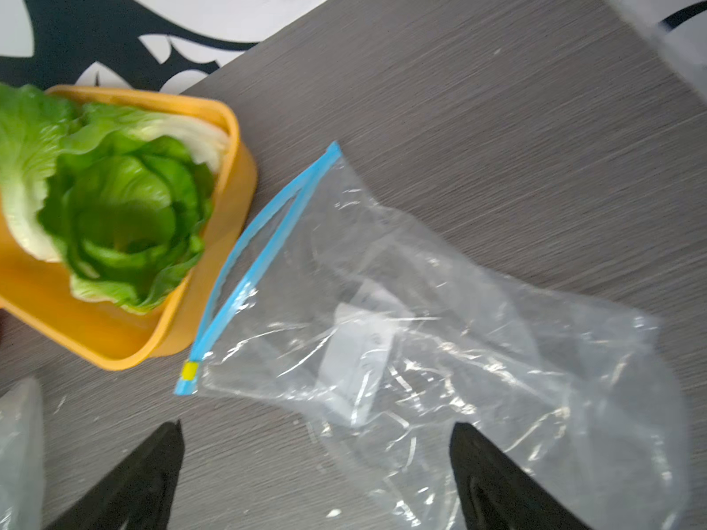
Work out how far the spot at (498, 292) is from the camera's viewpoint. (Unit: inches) 9.2
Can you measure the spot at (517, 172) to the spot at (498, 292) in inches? 4.0
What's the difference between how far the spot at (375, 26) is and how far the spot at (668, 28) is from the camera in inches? 2.8
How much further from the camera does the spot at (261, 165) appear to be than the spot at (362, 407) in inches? 3.3
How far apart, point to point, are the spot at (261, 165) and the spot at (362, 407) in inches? 10.1
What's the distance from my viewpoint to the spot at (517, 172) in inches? 10.5
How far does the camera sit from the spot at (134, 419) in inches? 11.4
